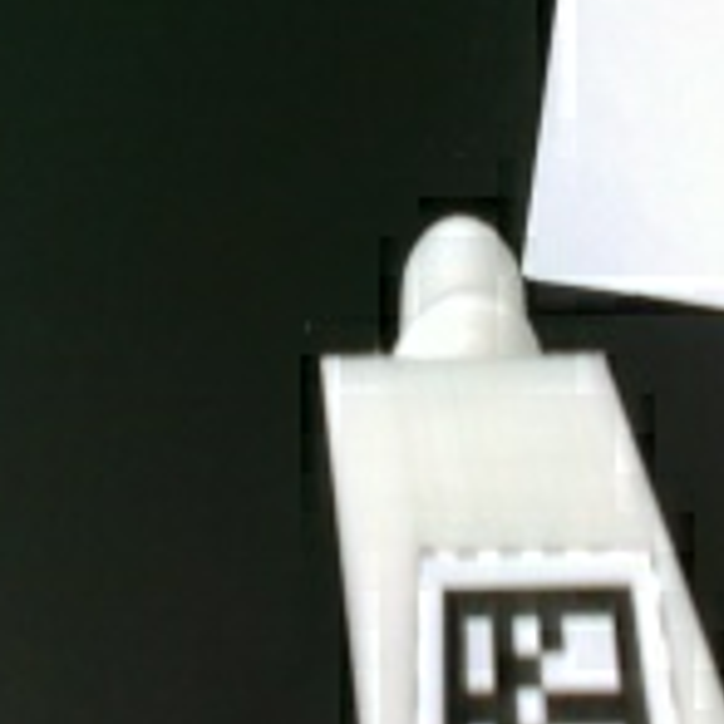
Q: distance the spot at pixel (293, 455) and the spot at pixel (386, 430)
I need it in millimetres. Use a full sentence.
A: The straight-line distance between the spot at pixel (293, 455) and the spot at pixel (386, 430) is 53 mm.
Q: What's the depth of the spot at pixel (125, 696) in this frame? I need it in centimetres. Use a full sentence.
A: The z-distance from the camera to the spot at pixel (125, 696) is 12.4 cm.
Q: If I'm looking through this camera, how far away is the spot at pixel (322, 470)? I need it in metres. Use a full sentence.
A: In camera coordinates, the spot at pixel (322, 470) has a depth of 0.141 m.
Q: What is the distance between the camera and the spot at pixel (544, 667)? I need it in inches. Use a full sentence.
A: The distance from the camera to the spot at pixel (544, 667) is 3.0 in.
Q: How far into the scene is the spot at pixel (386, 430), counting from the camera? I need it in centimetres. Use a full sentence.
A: The estimated depth of the spot at pixel (386, 430) from the camera is 9.3 cm.
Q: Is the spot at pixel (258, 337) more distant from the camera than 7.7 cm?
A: yes
